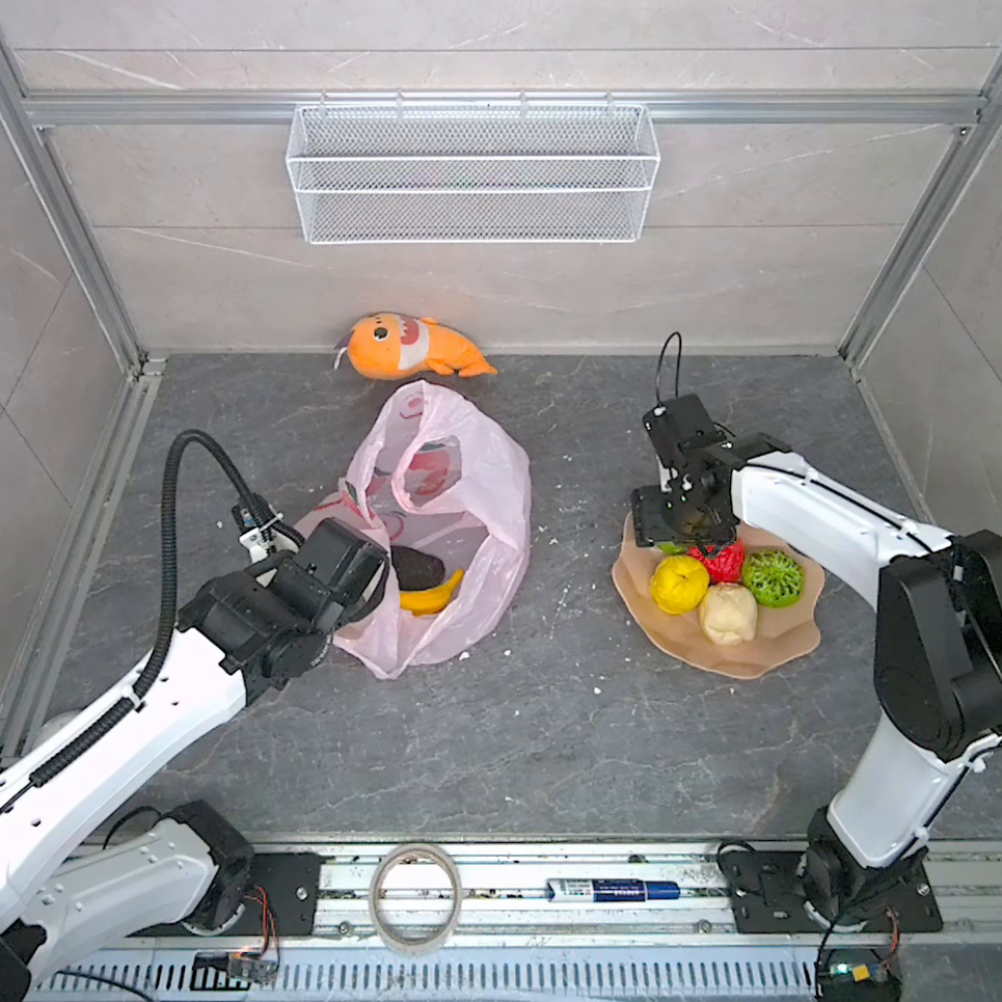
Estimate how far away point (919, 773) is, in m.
0.541
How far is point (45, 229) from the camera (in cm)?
104.0
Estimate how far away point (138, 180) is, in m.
1.026
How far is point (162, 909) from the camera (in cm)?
59.7
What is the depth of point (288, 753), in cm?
84.0
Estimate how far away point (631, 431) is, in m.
1.138
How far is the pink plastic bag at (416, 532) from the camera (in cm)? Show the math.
Real size ≈ 30.6 cm
Edges: (368, 665), (465, 398)
Size in pixels = √((465 - 368)² + (665 - 398)²) = 284 px
Focal length ≈ 760 px
Depth = focal length · real size / size in pixels = 760 · 30.6 / 284 = 81.9 cm
